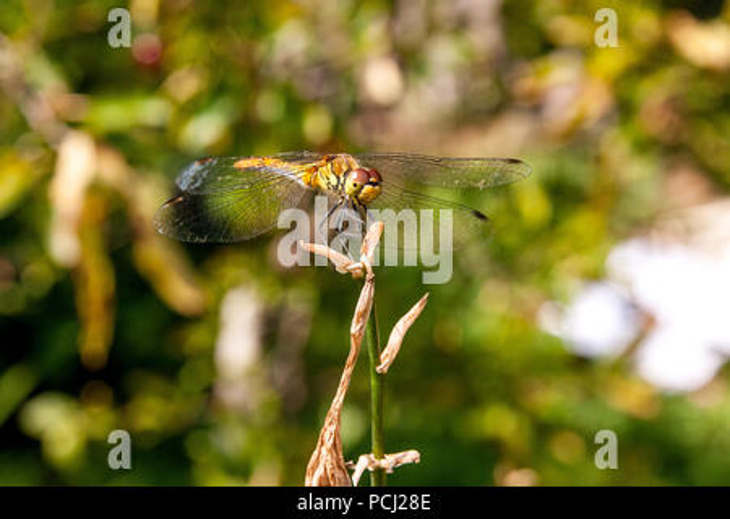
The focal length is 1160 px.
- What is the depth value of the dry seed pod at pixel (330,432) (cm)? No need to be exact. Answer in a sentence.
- The z-distance from the camera to the dry seed pod at pixel (330,432) is 16 centimeters.
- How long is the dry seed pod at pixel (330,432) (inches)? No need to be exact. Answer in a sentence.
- Based on the photo, the length of the dry seed pod at pixel (330,432) is estimated at 1 inch.
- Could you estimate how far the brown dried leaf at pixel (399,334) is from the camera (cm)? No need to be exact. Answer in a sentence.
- From the viewpoint of this photo, the brown dried leaf at pixel (399,334) is 15 centimeters away.
